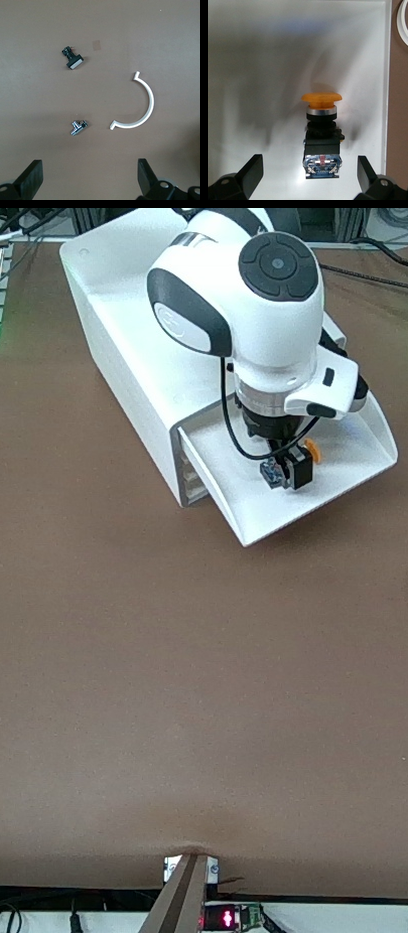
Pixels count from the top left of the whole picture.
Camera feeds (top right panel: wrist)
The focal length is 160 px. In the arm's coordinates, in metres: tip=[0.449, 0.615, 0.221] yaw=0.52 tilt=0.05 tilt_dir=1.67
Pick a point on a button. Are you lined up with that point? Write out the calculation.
Button: pixel (321, 133)
Going straight down, the gripper lands at: (311, 159)
Offset right in the image ≈ 0.009 m
Offset up in the image ≈ 0.030 m
Image right, in the arm's axes = (cos(yaw), sin(yaw)) = (cos(0.52), sin(0.52)) = (0.868, 0.497)
Image up, in the arm's axes = (-sin(yaw), cos(yaw)) = (-0.497, 0.868)
Move = offset right × image right + offset up × image up = 0.009 × (0.868, 0.497) + 0.030 × (-0.497, 0.868) = (-0.007, 0.031) m
Goal = tip + move = (0.449, 0.615) + (-0.007, 0.031) = (0.442, 0.646) m
Length of the move = √((-0.007)² + 0.031²) = 0.032 m
Lined up (within 0.02 m)? 0.032 ≥ 0.02, so no
